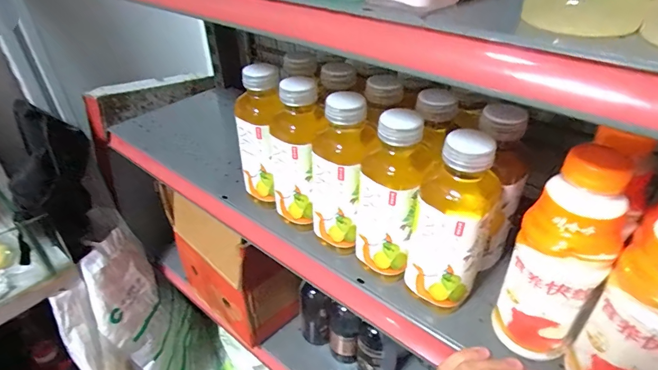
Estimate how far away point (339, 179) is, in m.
0.414
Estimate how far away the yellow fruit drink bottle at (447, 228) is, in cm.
38.0
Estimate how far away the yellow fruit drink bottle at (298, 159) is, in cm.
47.1
